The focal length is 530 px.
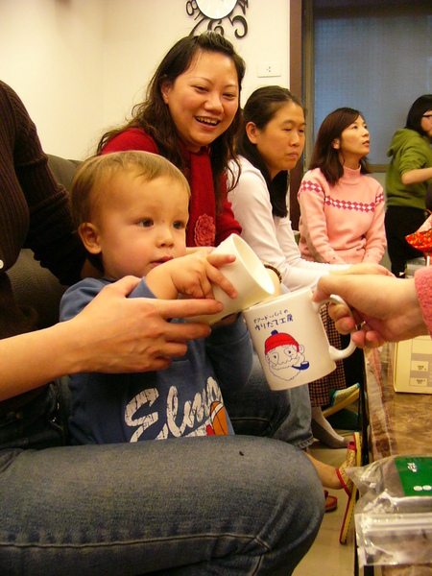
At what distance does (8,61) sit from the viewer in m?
2.39

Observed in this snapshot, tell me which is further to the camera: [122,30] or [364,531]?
[122,30]

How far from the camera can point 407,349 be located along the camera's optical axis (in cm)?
104

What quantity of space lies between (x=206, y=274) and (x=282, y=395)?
16.9 inches

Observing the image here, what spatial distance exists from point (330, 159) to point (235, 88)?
54.1 inches

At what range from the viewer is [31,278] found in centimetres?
116

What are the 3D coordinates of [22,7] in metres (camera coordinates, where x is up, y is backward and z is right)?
(1.29, -2.46, -0.89)

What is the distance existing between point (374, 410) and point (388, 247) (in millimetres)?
2680

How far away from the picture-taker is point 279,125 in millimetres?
1972

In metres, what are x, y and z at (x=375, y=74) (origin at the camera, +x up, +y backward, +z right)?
(1.61, -4.02, 1.20)

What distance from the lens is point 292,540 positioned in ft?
2.11

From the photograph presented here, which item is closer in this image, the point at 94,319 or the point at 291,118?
the point at 94,319

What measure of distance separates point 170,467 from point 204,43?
42.8 inches

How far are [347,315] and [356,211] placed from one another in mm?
1907

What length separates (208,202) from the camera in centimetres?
135

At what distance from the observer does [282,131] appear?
1962 mm

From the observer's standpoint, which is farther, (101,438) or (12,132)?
(12,132)

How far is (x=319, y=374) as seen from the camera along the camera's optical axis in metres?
0.73

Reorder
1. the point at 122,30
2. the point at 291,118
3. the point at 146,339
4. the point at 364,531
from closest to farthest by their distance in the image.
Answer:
the point at 364,531, the point at 146,339, the point at 291,118, the point at 122,30

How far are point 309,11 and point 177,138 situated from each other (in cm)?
318

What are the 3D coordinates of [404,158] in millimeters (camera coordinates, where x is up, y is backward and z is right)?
(804, -3320, 1175)

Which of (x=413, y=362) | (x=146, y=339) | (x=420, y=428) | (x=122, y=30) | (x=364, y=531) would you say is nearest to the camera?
(x=364, y=531)

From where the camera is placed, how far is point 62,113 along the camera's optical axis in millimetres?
2842
